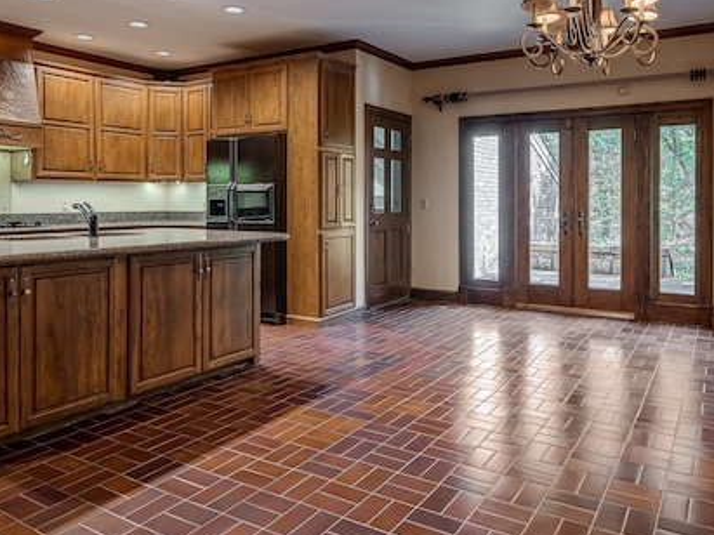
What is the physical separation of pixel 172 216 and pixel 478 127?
3.85 metres

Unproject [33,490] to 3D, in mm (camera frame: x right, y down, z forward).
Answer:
(-1283, 877, 2492)

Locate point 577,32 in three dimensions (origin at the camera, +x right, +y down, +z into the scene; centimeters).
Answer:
(110, -118, 293)

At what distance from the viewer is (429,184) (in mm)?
6914

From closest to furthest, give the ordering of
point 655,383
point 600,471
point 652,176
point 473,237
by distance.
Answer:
point 600,471 → point 655,383 → point 652,176 → point 473,237

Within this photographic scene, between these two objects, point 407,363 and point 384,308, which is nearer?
point 407,363

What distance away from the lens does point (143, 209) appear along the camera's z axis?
7.21 metres

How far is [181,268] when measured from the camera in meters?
3.58

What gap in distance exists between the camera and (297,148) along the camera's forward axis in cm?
556

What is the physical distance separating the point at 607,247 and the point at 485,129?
5.81 ft

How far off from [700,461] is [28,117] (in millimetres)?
5684

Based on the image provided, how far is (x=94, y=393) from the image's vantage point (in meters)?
3.20

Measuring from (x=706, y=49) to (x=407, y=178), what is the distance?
318cm

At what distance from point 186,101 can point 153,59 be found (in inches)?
24.5

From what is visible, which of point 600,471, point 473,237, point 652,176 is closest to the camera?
point 600,471

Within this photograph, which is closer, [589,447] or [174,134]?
[589,447]

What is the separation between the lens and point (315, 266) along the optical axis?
5597 mm

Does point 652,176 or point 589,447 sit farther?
point 652,176

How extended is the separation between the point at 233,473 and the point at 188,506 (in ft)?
0.99

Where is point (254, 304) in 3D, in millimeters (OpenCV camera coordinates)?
(-699, 245, 4165)

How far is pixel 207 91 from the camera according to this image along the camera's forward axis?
6531 mm

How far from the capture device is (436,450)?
2.87m

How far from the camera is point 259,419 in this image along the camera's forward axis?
328cm
